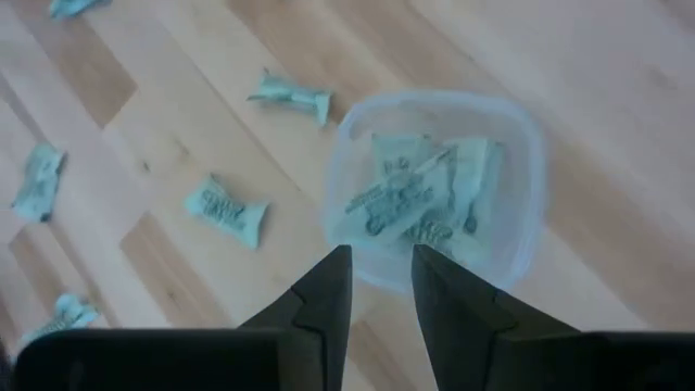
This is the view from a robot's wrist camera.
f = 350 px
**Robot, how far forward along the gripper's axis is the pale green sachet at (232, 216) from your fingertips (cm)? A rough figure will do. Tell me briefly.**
Still 11 centimetres.

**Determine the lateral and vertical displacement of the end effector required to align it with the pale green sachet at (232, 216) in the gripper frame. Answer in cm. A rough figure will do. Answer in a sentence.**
The gripper should go 9 centimetres left and 4 centimetres down.

